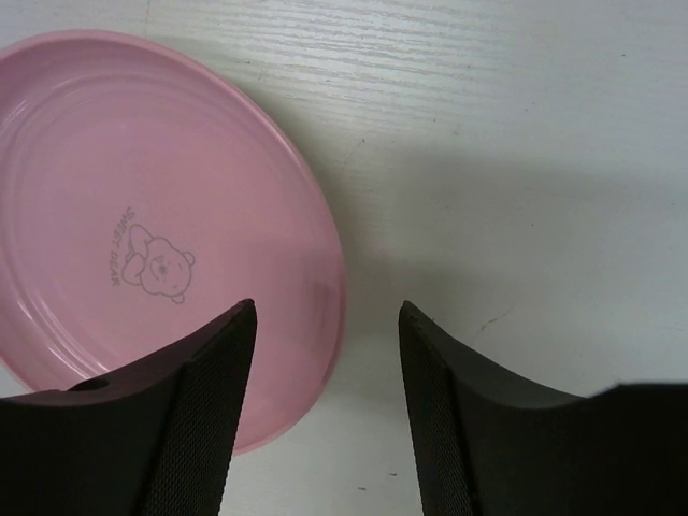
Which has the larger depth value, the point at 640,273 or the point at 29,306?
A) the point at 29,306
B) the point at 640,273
A
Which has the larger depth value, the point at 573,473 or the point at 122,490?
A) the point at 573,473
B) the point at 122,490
B
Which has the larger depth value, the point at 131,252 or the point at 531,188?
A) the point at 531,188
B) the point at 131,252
B
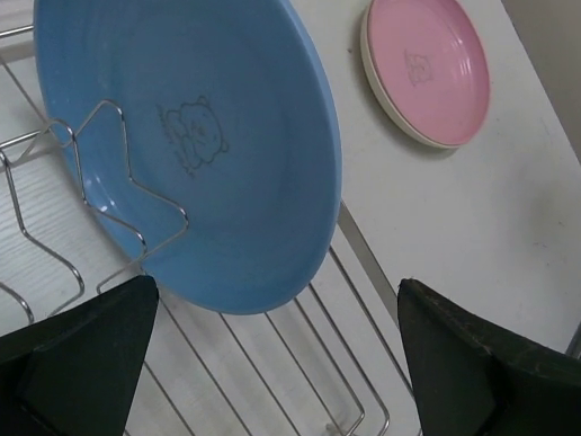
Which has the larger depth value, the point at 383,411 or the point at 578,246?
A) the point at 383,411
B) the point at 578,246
B
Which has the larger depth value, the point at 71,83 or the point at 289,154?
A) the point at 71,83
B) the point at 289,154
A
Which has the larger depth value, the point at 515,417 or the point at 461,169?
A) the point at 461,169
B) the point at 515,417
A
